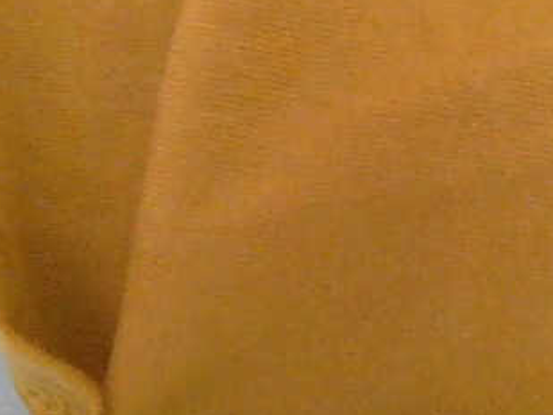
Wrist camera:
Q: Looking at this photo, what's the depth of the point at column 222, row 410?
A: 9.8 cm
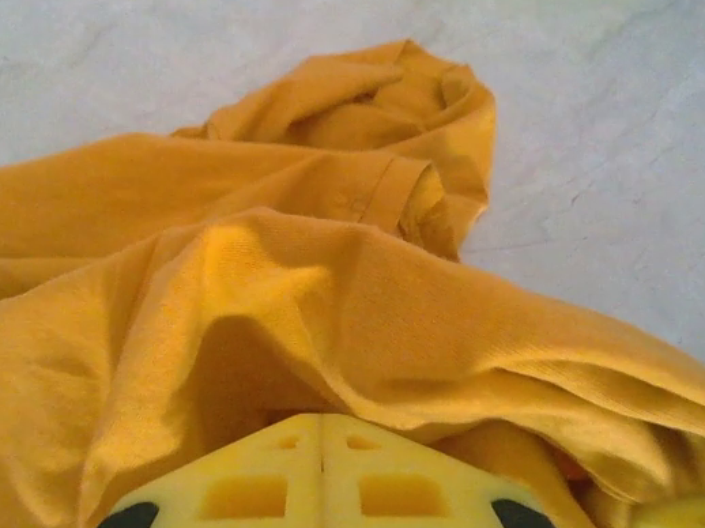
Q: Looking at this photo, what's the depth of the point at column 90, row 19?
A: 28.5 cm
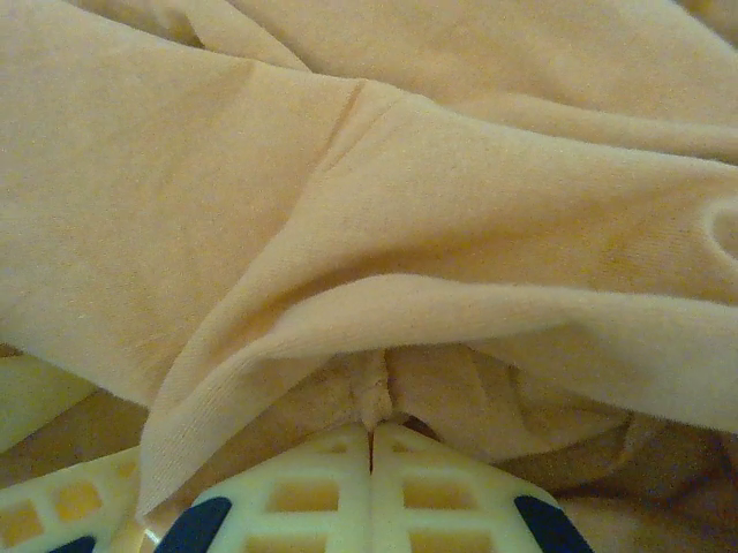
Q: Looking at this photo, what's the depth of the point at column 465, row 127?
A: 8.3 cm
